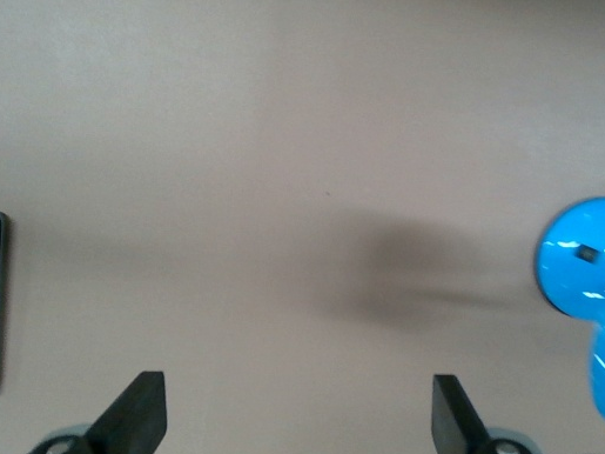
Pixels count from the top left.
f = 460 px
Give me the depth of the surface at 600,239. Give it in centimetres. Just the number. 47.0
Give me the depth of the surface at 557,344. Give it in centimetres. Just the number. 50.3
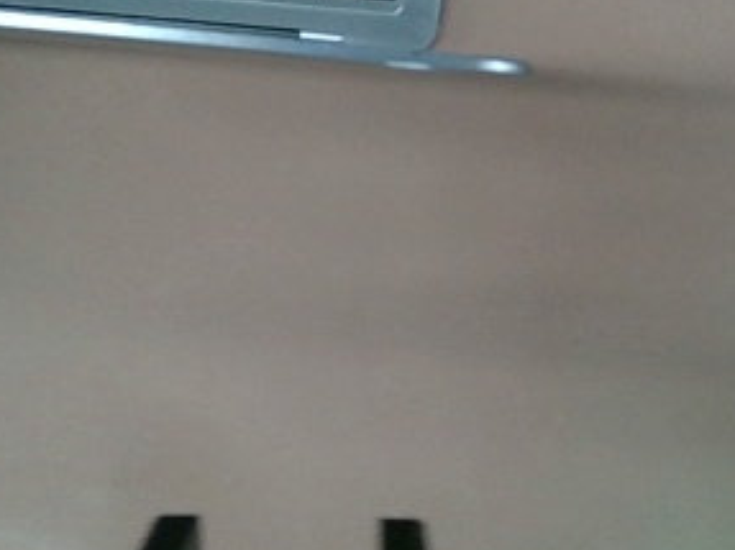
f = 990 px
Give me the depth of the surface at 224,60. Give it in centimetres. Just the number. 36.3
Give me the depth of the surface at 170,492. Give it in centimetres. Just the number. 46.1
